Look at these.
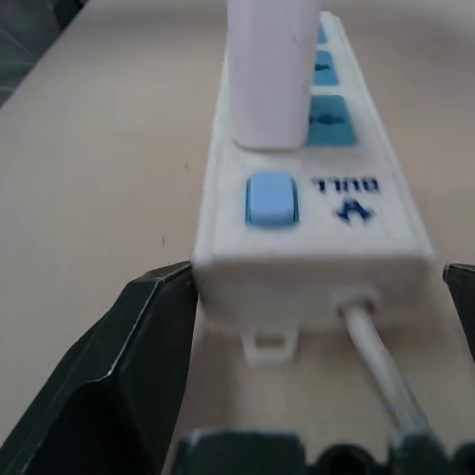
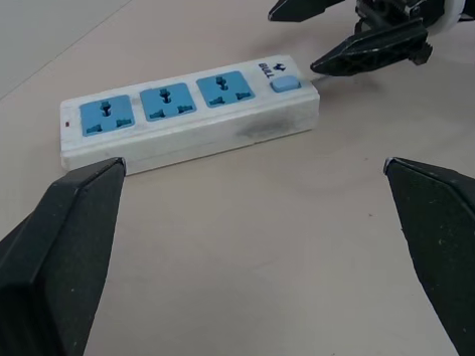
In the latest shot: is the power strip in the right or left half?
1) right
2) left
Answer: 2)
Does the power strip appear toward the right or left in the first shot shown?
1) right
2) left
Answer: 1)
